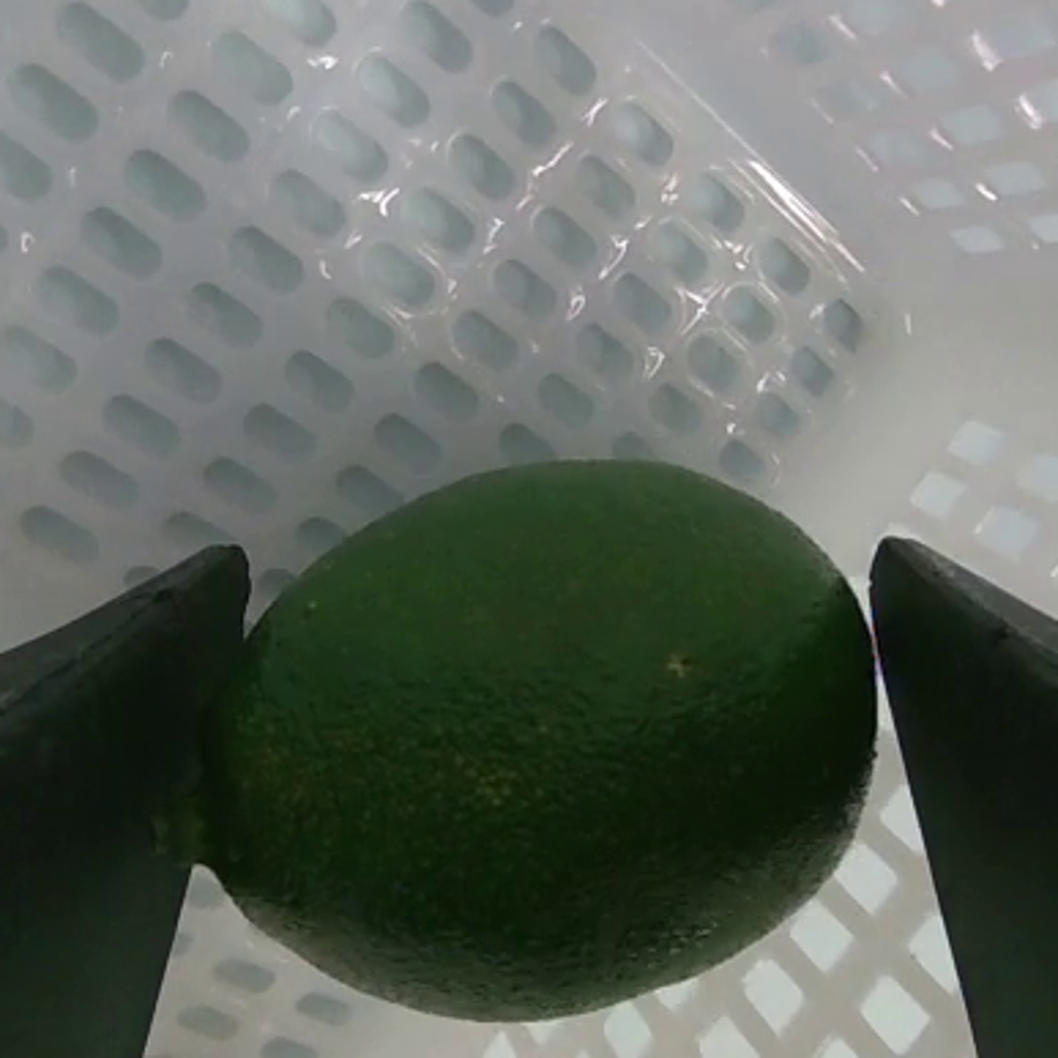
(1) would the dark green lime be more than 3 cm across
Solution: Yep.
